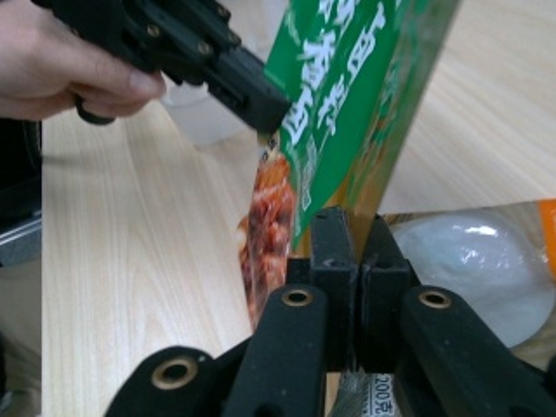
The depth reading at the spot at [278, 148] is 18.4 centimeters.
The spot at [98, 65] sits 18.1 centimeters from the camera.
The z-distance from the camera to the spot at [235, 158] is 32.5 centimeters.
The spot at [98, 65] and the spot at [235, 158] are 15.4 centimeters apart.
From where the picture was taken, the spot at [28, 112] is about 22.6 centimeters away.
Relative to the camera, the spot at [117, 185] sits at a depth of 33.5 centimeters.
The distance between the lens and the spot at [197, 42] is 17.5 centimeters.
